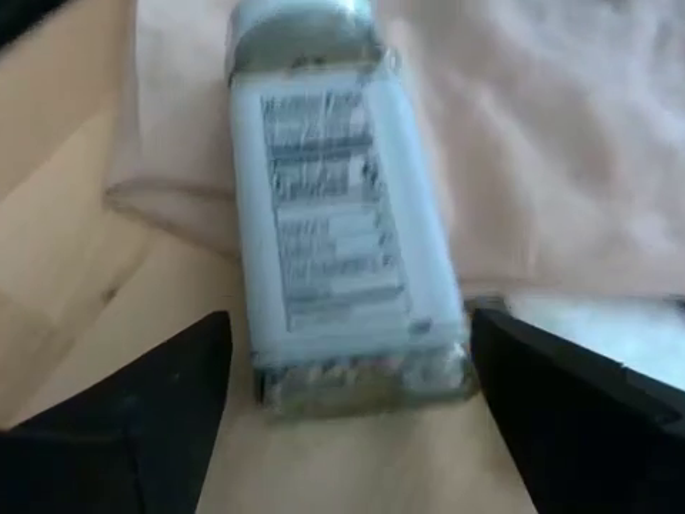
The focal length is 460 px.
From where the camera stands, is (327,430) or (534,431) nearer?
(534,431)

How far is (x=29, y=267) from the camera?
127mm

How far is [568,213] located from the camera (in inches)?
5.49

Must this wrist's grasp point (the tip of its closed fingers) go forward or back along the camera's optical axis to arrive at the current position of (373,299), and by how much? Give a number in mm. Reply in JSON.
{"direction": "back", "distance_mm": 21}

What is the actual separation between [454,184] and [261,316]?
0.076 metres

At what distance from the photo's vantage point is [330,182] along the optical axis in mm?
96

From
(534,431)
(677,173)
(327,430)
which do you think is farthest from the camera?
(677,173)

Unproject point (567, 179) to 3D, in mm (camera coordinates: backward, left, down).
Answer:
(-145, -67, -23)

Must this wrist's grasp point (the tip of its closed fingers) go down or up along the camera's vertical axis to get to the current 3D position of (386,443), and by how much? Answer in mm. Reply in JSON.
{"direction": "down", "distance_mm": 30}

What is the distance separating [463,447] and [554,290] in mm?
50

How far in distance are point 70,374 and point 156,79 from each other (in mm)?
90

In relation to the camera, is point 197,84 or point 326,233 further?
point 197,84

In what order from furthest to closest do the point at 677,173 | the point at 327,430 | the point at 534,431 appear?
the point at 677,173, the point at 327,430, the point at 534,431

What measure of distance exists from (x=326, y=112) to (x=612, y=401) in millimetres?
75

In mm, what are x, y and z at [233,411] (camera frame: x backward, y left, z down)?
(-120, 29, 41)

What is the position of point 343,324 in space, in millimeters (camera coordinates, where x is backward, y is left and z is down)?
(-86, 0, 12)

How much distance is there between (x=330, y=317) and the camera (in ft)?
0.284

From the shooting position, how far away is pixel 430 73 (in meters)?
0.154

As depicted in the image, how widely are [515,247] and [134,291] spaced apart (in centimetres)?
10.8

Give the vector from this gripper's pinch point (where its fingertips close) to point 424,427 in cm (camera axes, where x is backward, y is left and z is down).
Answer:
(-1.8, -2.1, 2.7)

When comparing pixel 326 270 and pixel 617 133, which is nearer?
pixel 326 270

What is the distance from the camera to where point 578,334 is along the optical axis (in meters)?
0.129

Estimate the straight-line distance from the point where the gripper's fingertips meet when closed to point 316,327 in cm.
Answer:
2.5

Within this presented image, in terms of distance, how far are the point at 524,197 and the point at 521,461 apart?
0.251 ft

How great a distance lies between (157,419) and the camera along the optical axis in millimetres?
66

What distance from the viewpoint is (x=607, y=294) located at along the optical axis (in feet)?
0.451

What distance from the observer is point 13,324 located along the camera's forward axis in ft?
0.390
